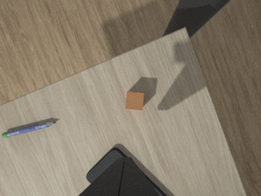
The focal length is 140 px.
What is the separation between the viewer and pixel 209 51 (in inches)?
40.40

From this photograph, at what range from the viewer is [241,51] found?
101.5cm

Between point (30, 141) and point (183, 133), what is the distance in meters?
0.238

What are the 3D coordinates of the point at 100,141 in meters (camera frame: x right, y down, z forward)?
(-0.047, 0.068, 0.216)

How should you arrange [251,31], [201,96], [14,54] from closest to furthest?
[201,96], [251,31], [14,54]

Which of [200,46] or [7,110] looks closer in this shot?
[7,110]

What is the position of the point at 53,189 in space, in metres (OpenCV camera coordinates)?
(-0.125, 0.148, 0.226)

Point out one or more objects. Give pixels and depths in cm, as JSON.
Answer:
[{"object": "pen", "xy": [27, 129], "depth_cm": 21.2}, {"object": "cube", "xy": [134, 100], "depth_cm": 18.6}]

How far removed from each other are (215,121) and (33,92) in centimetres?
27.8

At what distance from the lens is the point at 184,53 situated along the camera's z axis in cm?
20.0

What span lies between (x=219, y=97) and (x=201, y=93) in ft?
3.324

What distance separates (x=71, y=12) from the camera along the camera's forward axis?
105.6 centimetres

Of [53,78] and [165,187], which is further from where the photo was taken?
[53,78]

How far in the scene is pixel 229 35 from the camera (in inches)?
39.79

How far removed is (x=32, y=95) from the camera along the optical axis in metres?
0.216

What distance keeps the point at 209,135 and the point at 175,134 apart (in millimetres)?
50

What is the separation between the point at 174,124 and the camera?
209 millimetres

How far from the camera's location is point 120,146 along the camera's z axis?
21.5cm
